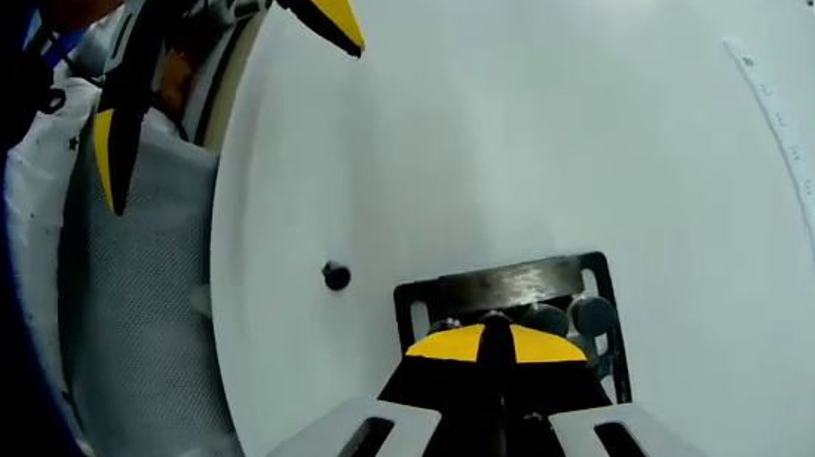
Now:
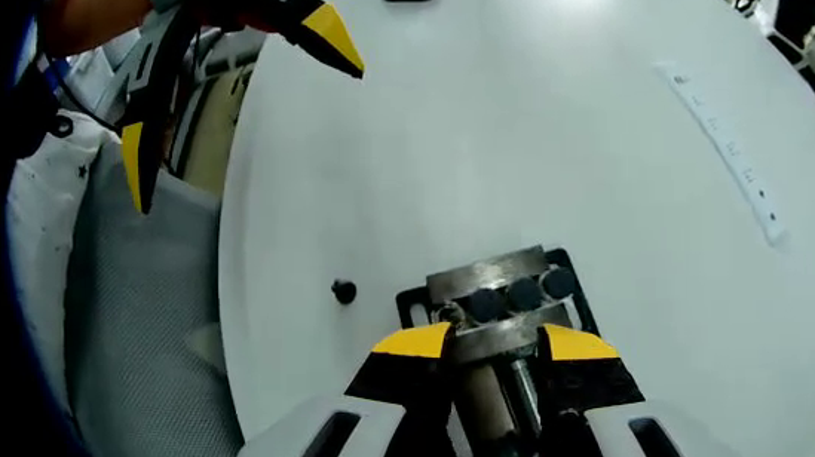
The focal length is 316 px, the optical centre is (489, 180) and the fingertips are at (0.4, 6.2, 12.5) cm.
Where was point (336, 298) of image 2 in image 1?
[326, 284]
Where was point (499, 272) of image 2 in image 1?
[521, 286]
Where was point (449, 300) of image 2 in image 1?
[453, 314]
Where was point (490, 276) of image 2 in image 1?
[508, 291]
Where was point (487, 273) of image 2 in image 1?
[505, 286]
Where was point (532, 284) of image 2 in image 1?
[560, 315]
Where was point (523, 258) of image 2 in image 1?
[553, 271]
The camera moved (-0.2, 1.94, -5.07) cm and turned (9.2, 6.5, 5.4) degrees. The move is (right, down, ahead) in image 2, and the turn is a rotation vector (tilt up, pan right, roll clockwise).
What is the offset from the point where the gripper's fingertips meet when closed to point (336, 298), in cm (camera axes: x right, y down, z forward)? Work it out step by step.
In image 1: (326, 284)
Lens distortion: noticeable, but triangulation still works here
Without the rotation = (326, 284) rotated by (-9.2, -6.5, -5.4) degrees = (277, 374)
Parallax in y = 374 - 298 = 76 px
Pixels from centre = 374 - 180 = 194 px
Depth = (focal length * move down - pixels from centre * move ahead) / parallax = (316 * 1.94 - 194 * (-5.07)) / 76 = (613.04 - (-983.58)) / 76 = 1596.62 / 76 = 21.0 cm
Right of the camera ~ -11.6 cm
Down from the camera ~ 9.1 cm
Offset = (right, down, depth) - fingertips = (-11.6, 9.1, 21.0) - (0.4, 6.2, 12.5) = (-12.0, 2.9, 8.5) cm
Between the fingers? no
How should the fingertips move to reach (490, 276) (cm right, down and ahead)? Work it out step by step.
In image 1: (508, 291)
Lens distortion: small
Without the rotation = (508, 291) rotated by (-9.2, -6.5, -5.4) degrees = (486, 351)
Parallax in y = 351 - 276 = 75 px
Pixels from centre = 351 - 180 = 171 px
Depth = (focal length * move down - pixels from centre * move ahead) / parallax = (316 * 1.94 - 171 * (-5.07)) / 75 = (613.04 - (-866.97)) / 75 = 1480.01 / 75 = 19.7 cm
Right of the camera ~ 0.1 cm
Down from the camera ~ 6.2 cm
Offset = (right, down, depth) - fingertips = (0.1, 6.2, 19.7) - (0.4, 6.2, 12.5) = (-0.3, 0.0, 7.2) cm
Between the fingers? no
